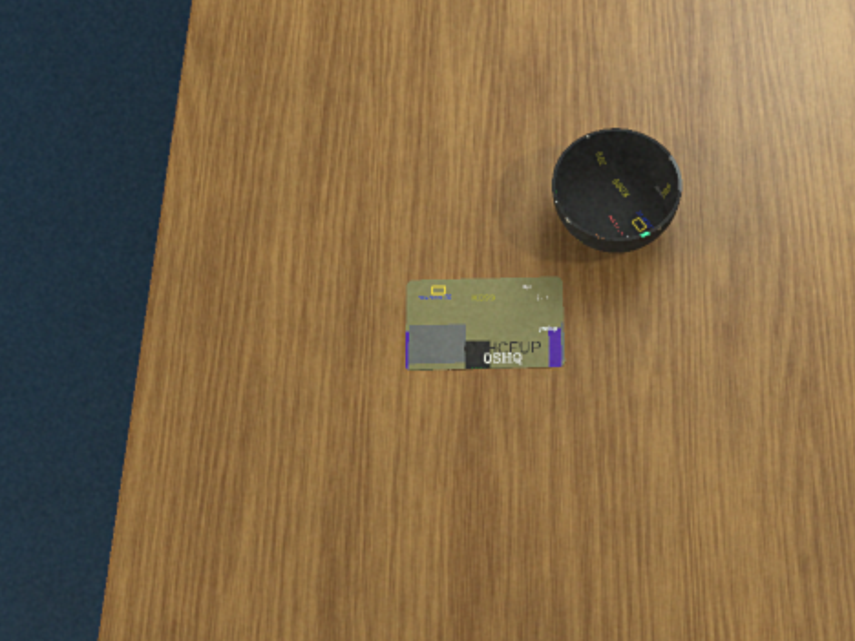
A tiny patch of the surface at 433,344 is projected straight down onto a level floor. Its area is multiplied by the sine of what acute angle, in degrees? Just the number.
90
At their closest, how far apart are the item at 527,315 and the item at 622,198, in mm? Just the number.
23
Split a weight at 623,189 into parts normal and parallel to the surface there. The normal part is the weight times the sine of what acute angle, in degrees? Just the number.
90
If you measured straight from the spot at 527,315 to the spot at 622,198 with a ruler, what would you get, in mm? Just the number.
89
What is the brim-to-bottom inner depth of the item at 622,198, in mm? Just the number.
25
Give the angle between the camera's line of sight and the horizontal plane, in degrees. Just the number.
65
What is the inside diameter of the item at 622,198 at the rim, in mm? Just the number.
68
